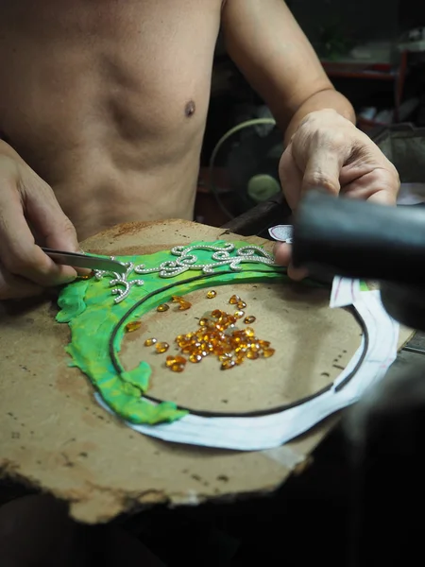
Question: The pile of orange gemstones at 216,338: how long?
A: 5.2 cm
B: 17.1 cm
C: 7.7 cm
D: 11.5 cm
Answer: C: 7.7 cm

Question: Which of the black curved wire at 231,414 or the silver jewelry piece at 187,265 is the shorter distance from the camera?
A: the black curved wire
B: the silver jewelry piece
Answer: A: the black curved wire

Question: Width across the green modeling clay at 138,298, please.
A: 14.4 cm
B: 20.7 cm
Answer: A: 14.4 cm

Question: How long would a straight line from the green modeling clay at 138,298 to the black curved wire at 231,414 be?
A: 13.8 cm
B: 45.1 cm
C: 7.6 cm
D: 24.9 cm
Answer: A: 13.8 cm

Question: The metal tweezers at 85,261: how wide, in cm?
Answer: 0.9 cm.

